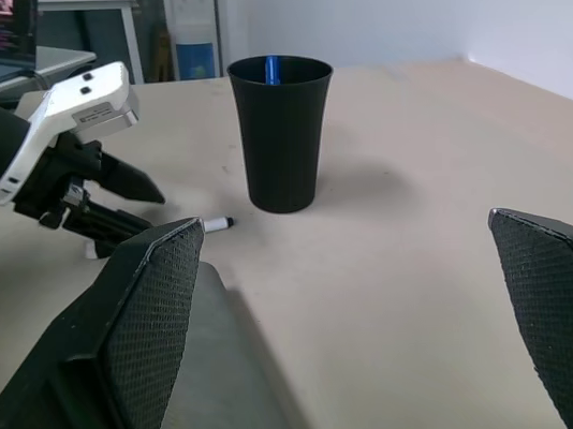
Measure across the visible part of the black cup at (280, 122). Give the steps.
True size ≈ 13.3 cm
Edge pixels: (280, 57), (280, 212)
Apparent size = 212 - 57 = 155 px
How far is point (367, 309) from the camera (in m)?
0.27
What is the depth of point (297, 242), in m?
0.33
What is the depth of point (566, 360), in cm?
7.3
